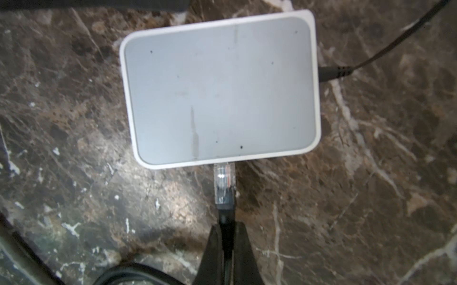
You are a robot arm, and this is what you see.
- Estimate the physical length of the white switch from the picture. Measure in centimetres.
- approximately 11.1cm
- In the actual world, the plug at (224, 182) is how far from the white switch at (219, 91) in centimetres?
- approximately 4.8cm
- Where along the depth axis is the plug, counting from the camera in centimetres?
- approximately 9.1cm
